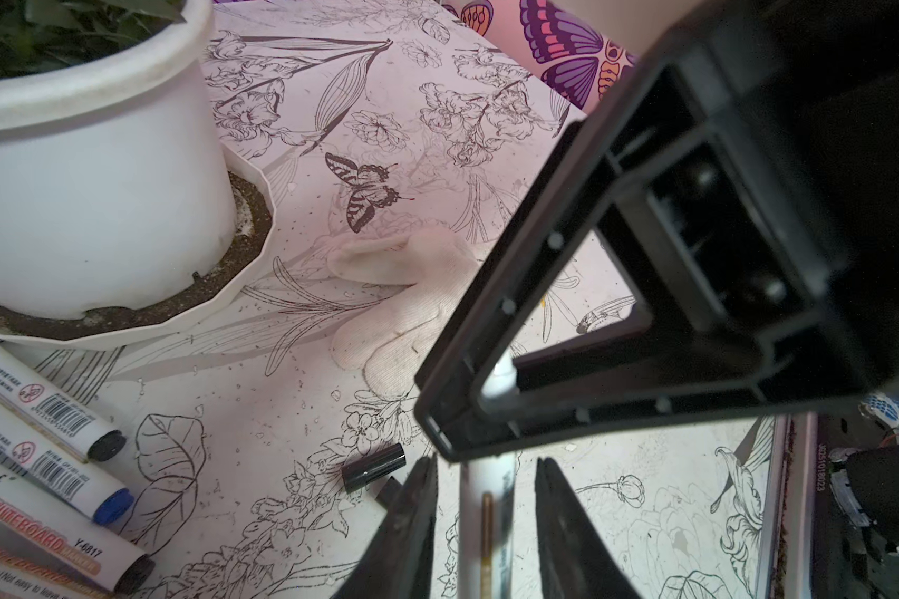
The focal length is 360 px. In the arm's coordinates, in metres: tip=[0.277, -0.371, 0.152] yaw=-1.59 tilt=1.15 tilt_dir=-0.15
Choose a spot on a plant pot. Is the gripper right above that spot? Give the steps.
Plant pot: at (104, 185)
Going straight down, the gripper lands at: (483, 480)
Error right in the image ≈ -0.156 m
Error up in the image ≈ 0.104 m
Image right, in the arm's axes = (cos(yaw), sin(yaw)) = (cos(-1.59), sin(-1.59)) = (-0.019, -1.000)
Image up, in the arm's axes = (-sin(yaw), cos(yaw)) = (1.000, -0.019)
Move = error right * image right + error up * image up = -0.156 * (-0.019, -1.000) + 0.104 * (1.000, -0.019) = (0.107, 0.154) m
Goal = tip + move = (0.277, -0.371) + (0.107, 0.154) = (0.384, -0.217) m
Length of the move = sqrt(0.107^2 + 0.154^2) = 0.188 m
Lined up (within 0.02 m)? 0.188 >= 0.02, so no
